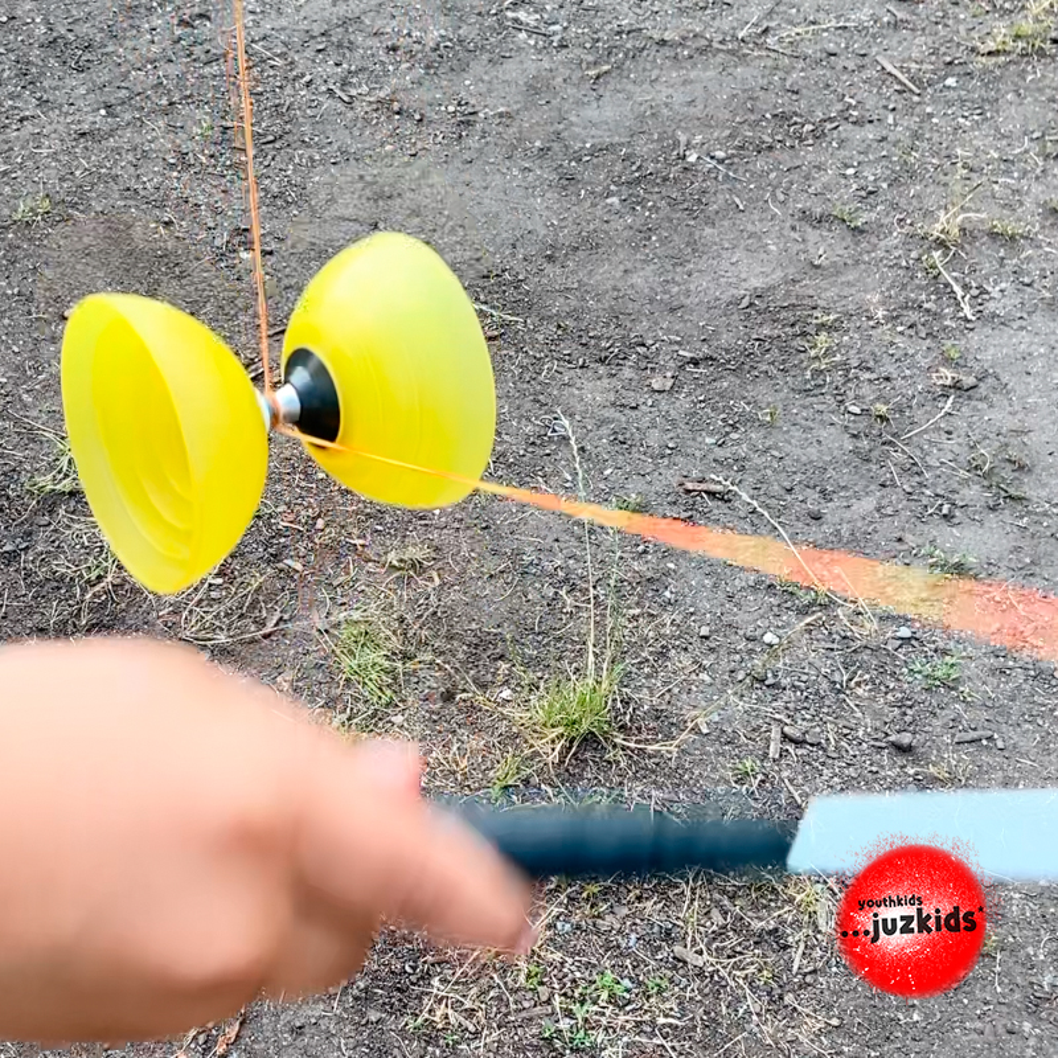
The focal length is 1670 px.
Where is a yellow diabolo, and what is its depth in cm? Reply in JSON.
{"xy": [217, 419], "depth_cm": 54.0}
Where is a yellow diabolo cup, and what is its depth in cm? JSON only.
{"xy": [160, 437], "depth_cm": 56.9}
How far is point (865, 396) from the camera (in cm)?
79.7
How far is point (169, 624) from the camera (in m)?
0.726
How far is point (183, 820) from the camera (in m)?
0.335
